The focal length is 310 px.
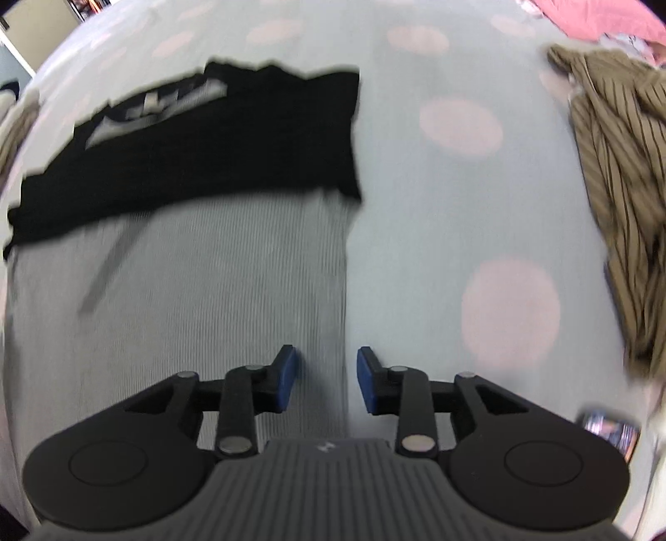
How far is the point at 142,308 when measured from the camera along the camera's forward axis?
190mm

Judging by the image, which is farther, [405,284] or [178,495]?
[405,284]

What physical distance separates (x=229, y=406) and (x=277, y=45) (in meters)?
0.36

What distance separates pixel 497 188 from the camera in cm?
18.9

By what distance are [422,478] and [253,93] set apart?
279 millimetres

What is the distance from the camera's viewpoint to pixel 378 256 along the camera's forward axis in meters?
0.18

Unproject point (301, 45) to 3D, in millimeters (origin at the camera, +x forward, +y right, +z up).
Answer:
(268, -31, 254)

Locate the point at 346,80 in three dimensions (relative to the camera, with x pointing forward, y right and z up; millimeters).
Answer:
(222, 13, 167)

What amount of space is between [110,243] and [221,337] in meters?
0.14

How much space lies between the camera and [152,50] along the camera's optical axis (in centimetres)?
32.8

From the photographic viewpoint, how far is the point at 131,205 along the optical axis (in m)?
0.21

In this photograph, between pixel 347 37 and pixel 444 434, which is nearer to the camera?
pixel 444 434

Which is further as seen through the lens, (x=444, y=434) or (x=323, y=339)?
(x=323, y=339)

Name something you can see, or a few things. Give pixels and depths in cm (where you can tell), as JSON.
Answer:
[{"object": "crumpled brown striped shirt", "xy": [616, 187]}, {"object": "bedspread", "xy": [457, 207], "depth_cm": 18.7}]

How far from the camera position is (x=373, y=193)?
196 mm

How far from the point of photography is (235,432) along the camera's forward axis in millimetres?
63

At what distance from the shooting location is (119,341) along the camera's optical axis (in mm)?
184

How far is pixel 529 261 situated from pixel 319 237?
0.445ft
